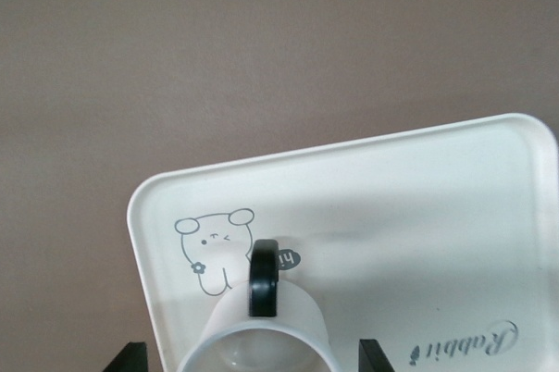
Looking down the gripper's axis, how far ahead of the tips is the cup? Give it in mm. Don't use digits.
one hundred nine millimetres
